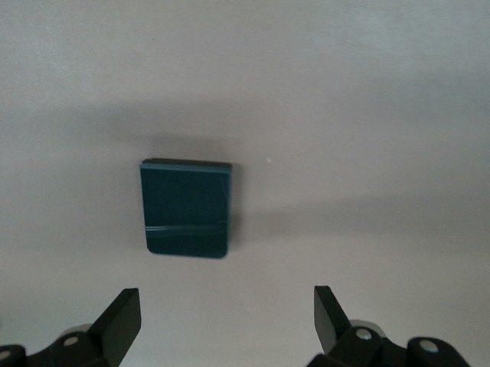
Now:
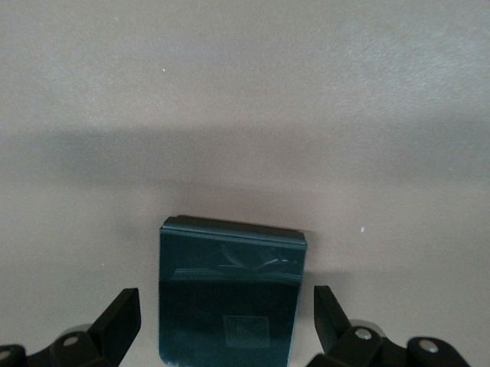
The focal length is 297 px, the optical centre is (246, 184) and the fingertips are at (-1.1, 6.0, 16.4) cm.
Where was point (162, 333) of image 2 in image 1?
[148, 235]
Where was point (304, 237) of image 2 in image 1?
[231, 166]
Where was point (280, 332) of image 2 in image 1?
[220, 227]
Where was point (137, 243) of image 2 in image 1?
[126, 177]
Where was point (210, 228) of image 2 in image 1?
[172, 164]
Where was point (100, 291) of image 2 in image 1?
[105, 211]
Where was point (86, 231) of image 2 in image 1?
[92, 172]
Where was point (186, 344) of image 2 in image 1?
[164, 240]
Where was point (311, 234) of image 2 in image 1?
[236, 164]
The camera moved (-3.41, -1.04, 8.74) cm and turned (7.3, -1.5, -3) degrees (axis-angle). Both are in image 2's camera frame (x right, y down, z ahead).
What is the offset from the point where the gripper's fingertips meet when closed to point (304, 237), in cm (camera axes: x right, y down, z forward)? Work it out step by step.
Match in image 1: (231, 166)
Lens distortion: small
Corrected for the turn = (231, 166) rotated by (-7.3, 1.5, 3) degrees = (239, 203)
Shift in x = 239 − 304 = -65 px
Pixels from centre = 239 − 246 = -7 px
Depth = (focal length × move right − pixels from centre × move ahead) / shift = (297 × (-3.41) − (-7) × 8.74) / (-65) = (-1012.77 − (-61.18)) / (-65) = -951.59 / (-65) = 14.6 cm
Right of the camera = (x − centre x) × depth / focal length = (304 − 246) × 14.6 / 297 = 2.9 cm
Down from the camera = (y − centre y) × depth / focal length = (237 − 184) × 14.6 / 297 = 2.6 cm
From the fingertips = (right, down, depth) − fingertips = (2.9, 2.6, 14.6) − (-1.1, 6.0, 16.4) = (4.0, -3.4, -1.8) cm
Between the fingers? no
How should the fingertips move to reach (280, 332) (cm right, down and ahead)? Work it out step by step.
Match in image 1: (220, 227)
Lens distortion: small
Corrected for the turn = (220, 227) rotated by (-7.3, 1.5, 3) degrees = (224, 265)
Shift in y = 265 − 332 = -67 px
Pixels from centre = 265 − 184 = 81 px
Depth = (focal length × move down − pixels from centre × move ahead) / shift = (297 × (-1.04) − 81 × 8.74) / (-67) = (-308.88 − 707.94) / (-67) = -1016.82 / (-67) = 15.2 cm
Right of the camera = (x − centre x) × depth / focal length = (280 − 246) × 15.2 / 297 = 1.7 cm
Down from the camera = (y − centre y) × depth / focal length = (332 − 184) × 15.2 / 297 = 7.6 cm
From the fingertips = (right, down, depth) − fingertips = (1.7, 7.6, 15.2) − (-1.1, 6.0, 16.4) = (2.8, 1.6, -1.2) cm
Between the fingers? maybe
